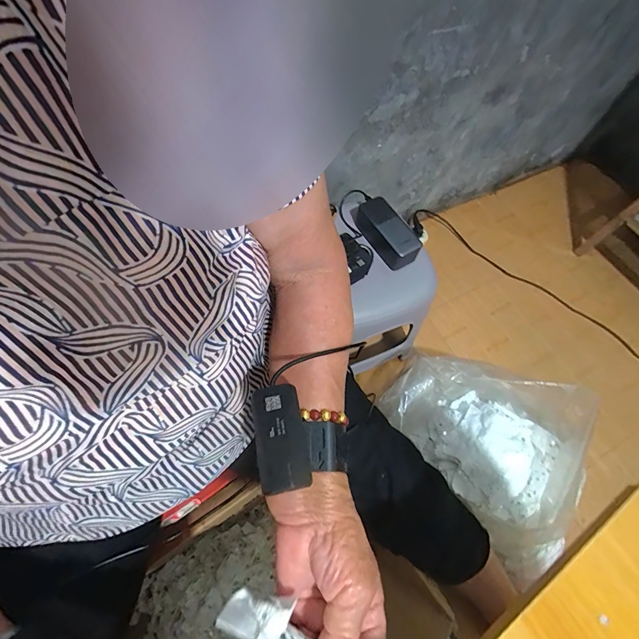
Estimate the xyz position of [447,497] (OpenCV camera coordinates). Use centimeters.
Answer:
(18.4, 25.5, 49.4)

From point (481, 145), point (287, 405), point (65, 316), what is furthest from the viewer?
point (481, 145)

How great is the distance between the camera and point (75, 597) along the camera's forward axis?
0.955 feet

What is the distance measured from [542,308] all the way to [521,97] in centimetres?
51.4

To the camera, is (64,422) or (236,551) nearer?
(64,422)

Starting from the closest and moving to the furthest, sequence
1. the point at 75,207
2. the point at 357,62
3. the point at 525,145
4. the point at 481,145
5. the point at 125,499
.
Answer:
1. the point at 75,207
2. the point at 125,499
3. the point at 357,62
4. the point at 481,145
5. the point at 525,145

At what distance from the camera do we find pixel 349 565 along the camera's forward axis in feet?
0.750

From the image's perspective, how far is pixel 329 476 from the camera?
0.251 m

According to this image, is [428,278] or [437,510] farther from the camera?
[428,278]

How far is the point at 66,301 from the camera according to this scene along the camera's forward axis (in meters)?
0.173

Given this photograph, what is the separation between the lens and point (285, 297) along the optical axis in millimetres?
321

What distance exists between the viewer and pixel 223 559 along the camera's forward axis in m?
0.604

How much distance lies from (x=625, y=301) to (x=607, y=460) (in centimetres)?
42.3

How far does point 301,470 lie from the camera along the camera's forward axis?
0.222 metres

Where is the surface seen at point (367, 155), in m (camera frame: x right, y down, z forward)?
(0.100, -0.344, 0.721)

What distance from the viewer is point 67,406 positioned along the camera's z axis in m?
0.191

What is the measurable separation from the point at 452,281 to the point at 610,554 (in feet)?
2.478

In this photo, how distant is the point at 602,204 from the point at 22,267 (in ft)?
4.795

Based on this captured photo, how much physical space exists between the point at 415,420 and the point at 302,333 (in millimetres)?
469

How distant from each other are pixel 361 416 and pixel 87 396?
33.2 cm

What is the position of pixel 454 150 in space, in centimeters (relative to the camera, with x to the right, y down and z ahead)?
(33.3, -41.6, 84.9)

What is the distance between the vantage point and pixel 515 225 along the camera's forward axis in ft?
3.367

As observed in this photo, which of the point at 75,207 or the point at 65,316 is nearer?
the point at 75,207
